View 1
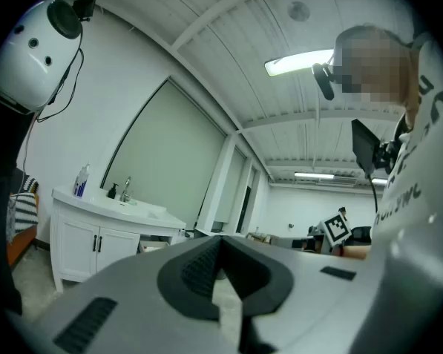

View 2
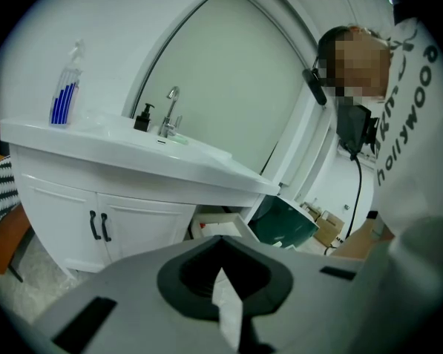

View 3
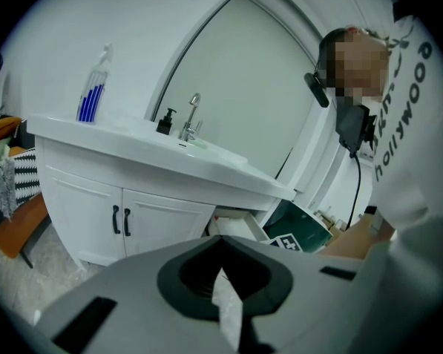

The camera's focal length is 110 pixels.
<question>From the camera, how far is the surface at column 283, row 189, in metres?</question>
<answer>around 0.43 m</answer>
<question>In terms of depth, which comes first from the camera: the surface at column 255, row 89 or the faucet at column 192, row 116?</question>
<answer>the faucet at column 192, row 116</answer>
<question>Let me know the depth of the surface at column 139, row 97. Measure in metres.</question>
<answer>around 0.49 m</answer>
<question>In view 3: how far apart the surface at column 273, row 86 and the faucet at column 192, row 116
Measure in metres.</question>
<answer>around 0.98 m</answer>
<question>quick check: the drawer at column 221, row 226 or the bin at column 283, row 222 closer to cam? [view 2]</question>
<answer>the drawer</answer>
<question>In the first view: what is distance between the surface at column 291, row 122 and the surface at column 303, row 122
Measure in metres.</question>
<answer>around 0.23 m</answer>
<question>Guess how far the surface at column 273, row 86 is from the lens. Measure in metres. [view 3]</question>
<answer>around 0.92 m</answer>
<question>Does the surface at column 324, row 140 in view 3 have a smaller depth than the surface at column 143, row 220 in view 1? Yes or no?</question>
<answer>no</answer>
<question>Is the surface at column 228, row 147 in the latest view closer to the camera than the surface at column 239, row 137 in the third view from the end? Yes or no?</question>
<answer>yes</answer>
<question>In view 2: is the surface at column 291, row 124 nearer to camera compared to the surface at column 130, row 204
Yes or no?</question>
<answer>no</answer>
